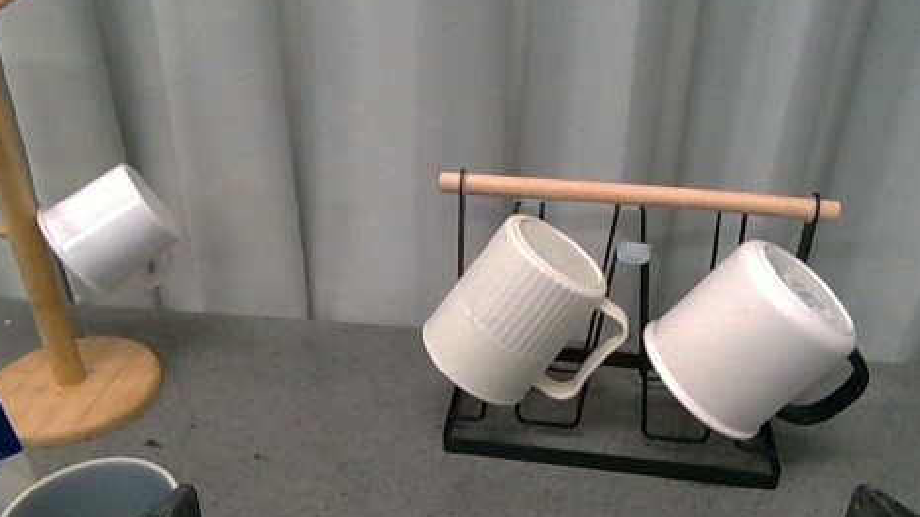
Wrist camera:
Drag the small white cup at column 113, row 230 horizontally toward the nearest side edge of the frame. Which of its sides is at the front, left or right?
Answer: left
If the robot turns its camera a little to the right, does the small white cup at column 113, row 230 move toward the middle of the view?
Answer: no
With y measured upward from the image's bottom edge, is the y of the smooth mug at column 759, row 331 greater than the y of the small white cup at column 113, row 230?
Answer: no
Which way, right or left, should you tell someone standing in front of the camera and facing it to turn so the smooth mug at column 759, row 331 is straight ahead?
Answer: left
